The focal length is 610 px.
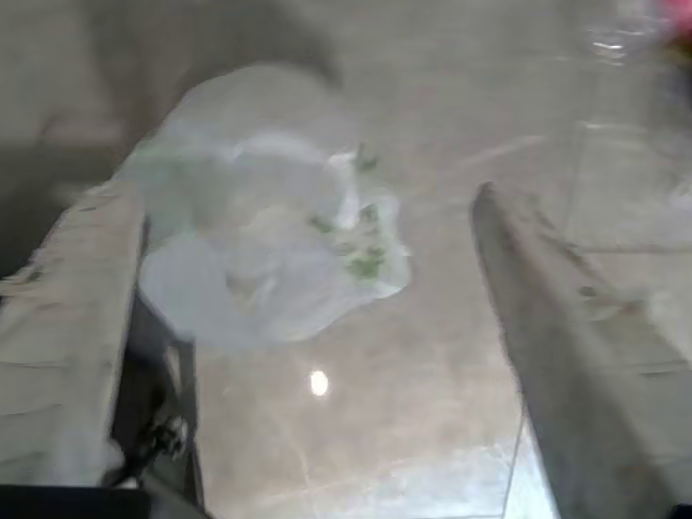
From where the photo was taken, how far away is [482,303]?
74.8 cm

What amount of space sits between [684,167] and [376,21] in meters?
0.378

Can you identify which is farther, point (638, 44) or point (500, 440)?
point (500, 440)

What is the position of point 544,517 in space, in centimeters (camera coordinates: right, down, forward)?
(27.3, 36.3, 91.0)

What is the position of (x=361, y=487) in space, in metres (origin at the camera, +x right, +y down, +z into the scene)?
(0.016, 0.308, 0.839)

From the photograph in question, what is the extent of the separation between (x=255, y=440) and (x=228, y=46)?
487mm

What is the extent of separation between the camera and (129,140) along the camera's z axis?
23.63 inches

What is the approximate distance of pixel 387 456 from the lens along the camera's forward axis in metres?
0.824

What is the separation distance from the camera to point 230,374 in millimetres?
734

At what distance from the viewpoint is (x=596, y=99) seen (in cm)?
66.8

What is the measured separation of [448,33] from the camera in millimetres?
613

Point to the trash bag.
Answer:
[267, 243]

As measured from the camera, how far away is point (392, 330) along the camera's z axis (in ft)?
2.443

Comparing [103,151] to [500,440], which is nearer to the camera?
[103,151]

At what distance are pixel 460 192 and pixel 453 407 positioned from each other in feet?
0.946

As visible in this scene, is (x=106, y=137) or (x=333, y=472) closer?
(x=106, y=137)

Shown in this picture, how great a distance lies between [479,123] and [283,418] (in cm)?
42.5

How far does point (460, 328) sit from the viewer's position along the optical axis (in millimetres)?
758
